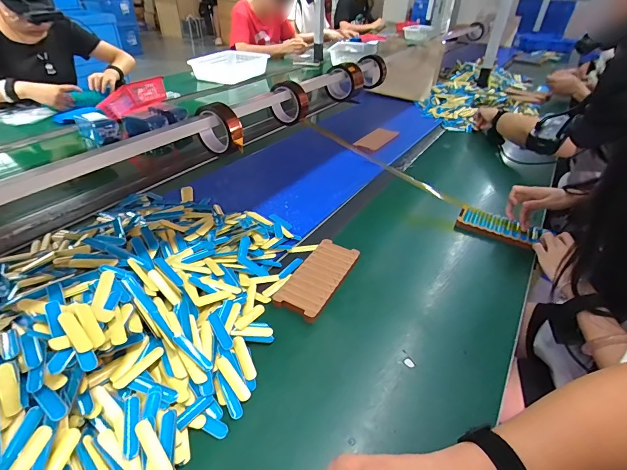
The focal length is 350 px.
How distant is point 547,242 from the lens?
0.656 meters

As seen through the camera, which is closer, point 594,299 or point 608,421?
point 608,421

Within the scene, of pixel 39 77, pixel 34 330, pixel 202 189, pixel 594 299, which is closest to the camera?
pixel 34 330

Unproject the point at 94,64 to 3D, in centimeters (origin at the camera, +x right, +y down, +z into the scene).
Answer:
(-97.6, -76.3, 156.0)

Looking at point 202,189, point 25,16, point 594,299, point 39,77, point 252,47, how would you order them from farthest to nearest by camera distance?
point 252,47
point 39,77
point 25,16
point 202,189
point 594,299

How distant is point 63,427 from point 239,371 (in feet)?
0.597

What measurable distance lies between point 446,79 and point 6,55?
2008 mm

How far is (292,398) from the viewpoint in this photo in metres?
0.428

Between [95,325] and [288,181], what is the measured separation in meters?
0.570

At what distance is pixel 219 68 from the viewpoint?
189.2 centimetres

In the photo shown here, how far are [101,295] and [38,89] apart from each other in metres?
1.137

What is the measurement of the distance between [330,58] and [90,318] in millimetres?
2263

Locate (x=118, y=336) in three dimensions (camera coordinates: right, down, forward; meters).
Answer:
(-0.219, 0.114, 0.393)

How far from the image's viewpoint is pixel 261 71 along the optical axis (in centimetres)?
189.3

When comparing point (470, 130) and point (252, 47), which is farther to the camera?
point (252, 47)

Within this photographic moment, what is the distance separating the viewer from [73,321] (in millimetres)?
391

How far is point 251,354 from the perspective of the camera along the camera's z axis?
1.523ft

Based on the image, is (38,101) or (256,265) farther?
(38,101)

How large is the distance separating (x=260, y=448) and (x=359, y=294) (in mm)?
274

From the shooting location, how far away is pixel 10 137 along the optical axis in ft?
3.966

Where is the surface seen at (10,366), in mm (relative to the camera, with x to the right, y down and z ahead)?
(-315, 137, 364)

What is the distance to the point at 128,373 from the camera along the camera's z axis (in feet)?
1.324

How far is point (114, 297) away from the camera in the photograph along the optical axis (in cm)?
43.0
